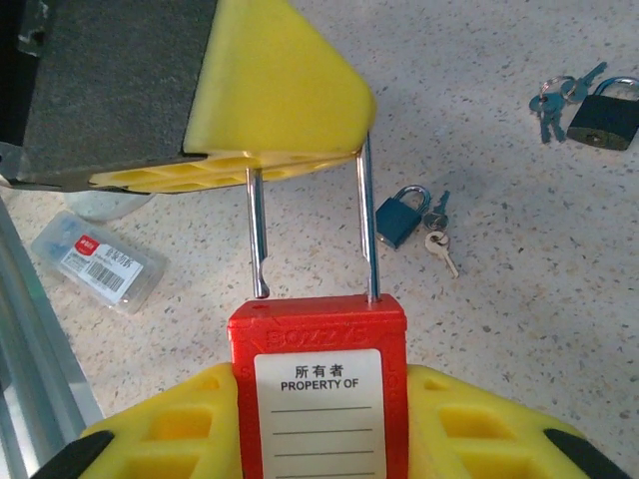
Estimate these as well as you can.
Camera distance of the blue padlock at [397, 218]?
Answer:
Somewhere near 23.1 cm.
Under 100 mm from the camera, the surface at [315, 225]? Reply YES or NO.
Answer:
NO
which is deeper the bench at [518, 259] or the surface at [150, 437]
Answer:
The bench at [518, 259] is deeper.
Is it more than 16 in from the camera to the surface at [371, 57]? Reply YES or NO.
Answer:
NO
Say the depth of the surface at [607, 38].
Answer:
Around 26.0 cm.
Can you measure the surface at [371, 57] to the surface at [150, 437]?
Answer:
Somewhere around 32.7 cm.
